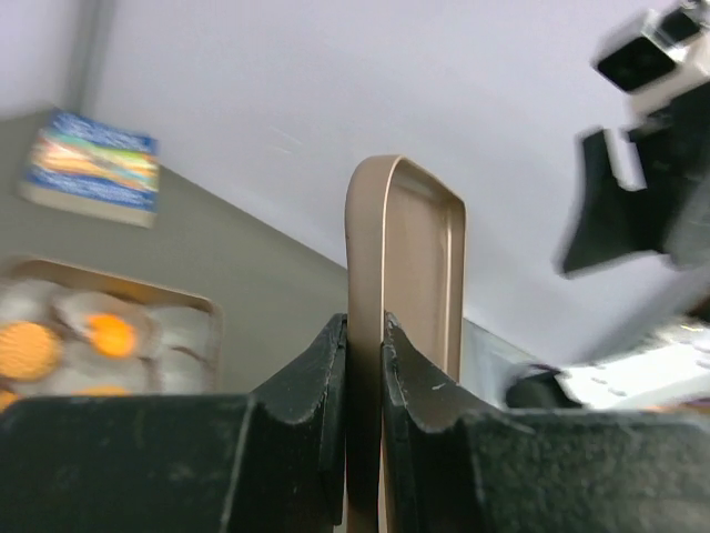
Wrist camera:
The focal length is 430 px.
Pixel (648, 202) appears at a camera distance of 31 cm.
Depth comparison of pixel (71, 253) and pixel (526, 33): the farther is pixel (526, 33).
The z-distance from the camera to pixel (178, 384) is 40 cm.
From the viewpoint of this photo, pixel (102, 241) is 52 cm away.
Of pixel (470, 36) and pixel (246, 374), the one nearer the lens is pixel (246, 374).
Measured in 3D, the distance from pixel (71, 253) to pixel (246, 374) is 24 cm.
